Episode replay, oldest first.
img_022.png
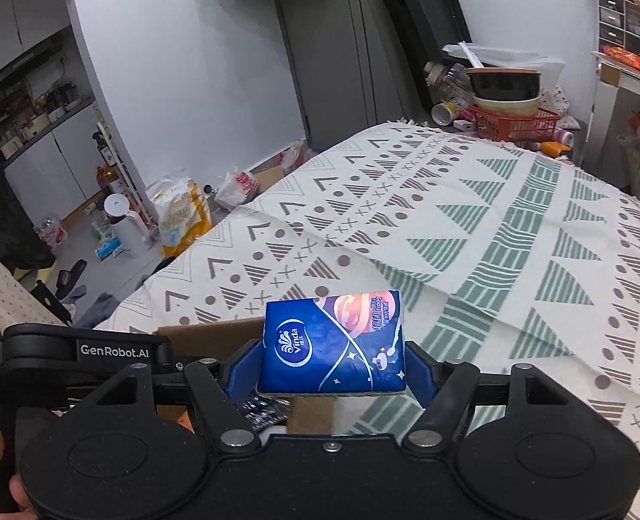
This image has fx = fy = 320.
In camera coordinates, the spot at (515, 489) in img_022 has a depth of 35mm.
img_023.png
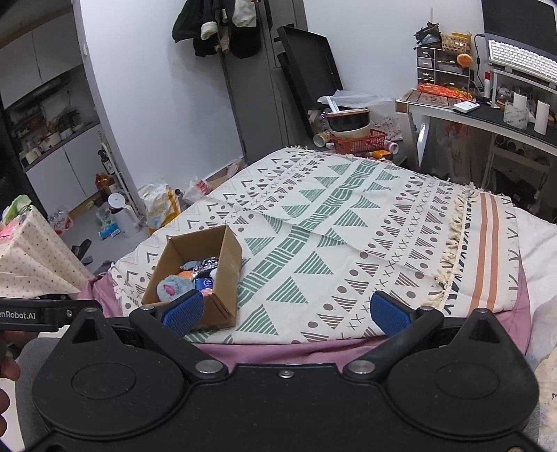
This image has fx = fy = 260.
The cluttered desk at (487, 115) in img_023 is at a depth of 532mm.
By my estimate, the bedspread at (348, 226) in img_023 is 586mm from the camera.
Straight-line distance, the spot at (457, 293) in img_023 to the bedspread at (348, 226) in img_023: 290mm.
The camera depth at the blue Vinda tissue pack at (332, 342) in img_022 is 130mm.
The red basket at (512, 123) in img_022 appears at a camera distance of 508mm.
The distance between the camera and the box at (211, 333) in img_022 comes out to 261mm.
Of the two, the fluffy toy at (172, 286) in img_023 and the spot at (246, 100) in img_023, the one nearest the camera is the fluffy toy at (172, 286) in img_023.
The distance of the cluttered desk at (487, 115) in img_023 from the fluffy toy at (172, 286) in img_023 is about 916mm.
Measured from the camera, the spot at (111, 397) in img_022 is 67mm away.
